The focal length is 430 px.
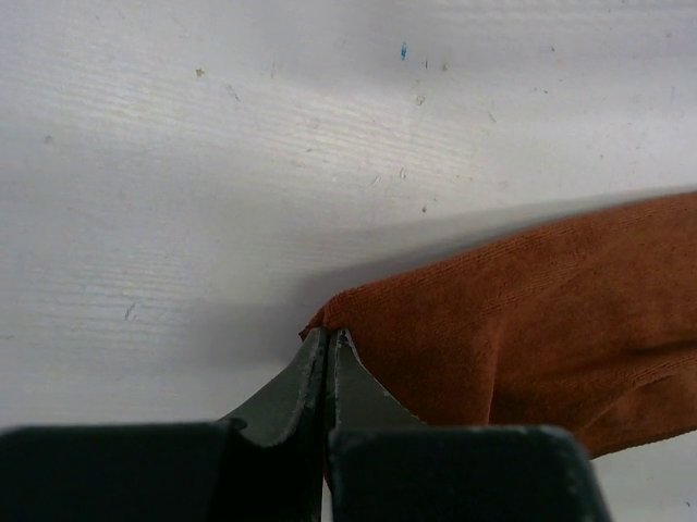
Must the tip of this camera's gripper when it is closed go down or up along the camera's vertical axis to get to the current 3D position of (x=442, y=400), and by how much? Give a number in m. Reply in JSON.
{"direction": "down", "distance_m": 0.033}

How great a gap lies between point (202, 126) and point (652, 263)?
0.22m

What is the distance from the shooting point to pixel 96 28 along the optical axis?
13.8 centimetres

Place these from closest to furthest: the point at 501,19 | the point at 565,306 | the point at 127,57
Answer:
the point at 127,57
the point at 501,19
the point at 565,306

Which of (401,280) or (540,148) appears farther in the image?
(540,148)

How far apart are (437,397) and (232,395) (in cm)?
8.6

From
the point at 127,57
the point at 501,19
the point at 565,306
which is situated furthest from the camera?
the point at 565,306

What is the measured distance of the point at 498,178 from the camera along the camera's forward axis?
7.47 inches

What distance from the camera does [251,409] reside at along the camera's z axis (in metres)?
0.08

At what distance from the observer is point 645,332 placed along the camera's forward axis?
0.707 feet

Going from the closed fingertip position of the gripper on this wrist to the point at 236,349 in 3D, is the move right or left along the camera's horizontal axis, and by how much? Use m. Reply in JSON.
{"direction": "left", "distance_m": 0.041}

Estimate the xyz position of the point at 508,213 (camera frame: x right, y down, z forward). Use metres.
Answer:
(0.070, -0.023, 0.195)

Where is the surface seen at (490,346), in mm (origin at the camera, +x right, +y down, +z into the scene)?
(58, 35, 181)

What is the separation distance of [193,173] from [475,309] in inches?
4.83

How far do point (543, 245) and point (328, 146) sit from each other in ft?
0.34

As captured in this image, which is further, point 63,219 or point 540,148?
point 540,148

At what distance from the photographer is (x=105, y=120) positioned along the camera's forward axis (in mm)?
145

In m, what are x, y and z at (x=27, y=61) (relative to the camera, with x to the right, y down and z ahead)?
(-0.106, -0.065, 0.135)

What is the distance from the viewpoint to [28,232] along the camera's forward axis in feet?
0.48

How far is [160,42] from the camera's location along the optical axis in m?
0.14

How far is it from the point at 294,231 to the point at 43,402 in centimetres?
11.5

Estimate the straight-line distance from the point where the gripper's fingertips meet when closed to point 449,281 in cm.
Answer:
5.4

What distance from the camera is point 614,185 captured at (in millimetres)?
208

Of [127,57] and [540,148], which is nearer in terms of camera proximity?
[127,57]

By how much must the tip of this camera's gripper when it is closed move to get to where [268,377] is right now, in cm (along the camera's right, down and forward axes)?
(-2.9, 2.4, 3.3)

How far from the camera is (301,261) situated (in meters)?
0.17

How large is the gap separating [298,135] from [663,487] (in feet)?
1.02
